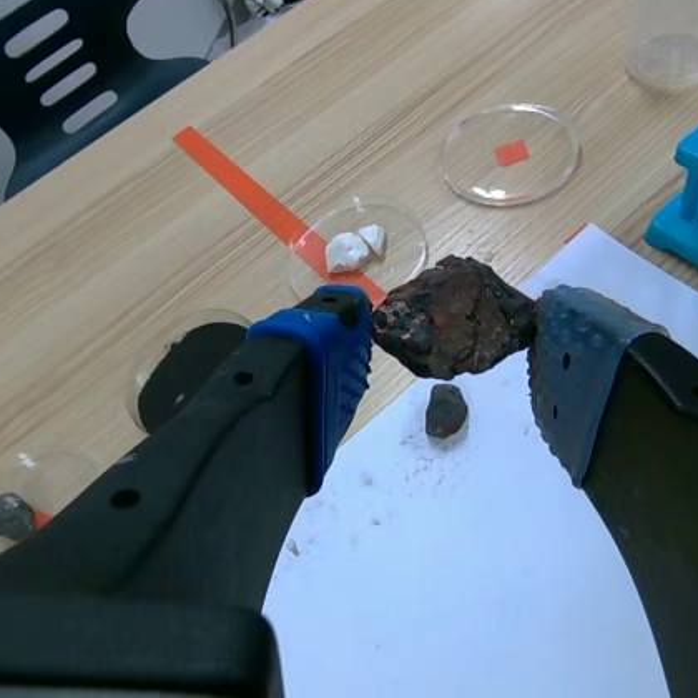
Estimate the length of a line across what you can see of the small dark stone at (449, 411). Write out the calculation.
Real span ≈ 2.2 cm
Edges: (426, 411), (467, 411)
Span in pixels = 467 - 426 = 41 px
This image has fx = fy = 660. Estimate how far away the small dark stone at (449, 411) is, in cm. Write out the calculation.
Distance from the camera = focal length · real span / span in pixels = 660 · 2.2 / 41 = 35.4 cm
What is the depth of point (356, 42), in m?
0.568
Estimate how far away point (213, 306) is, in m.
0.433
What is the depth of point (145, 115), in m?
0.577
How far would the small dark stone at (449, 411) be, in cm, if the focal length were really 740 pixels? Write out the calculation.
Distance from the camera = focal length · real span / span in pixels = 740 · 2.2 / 41 = 39.7 cm
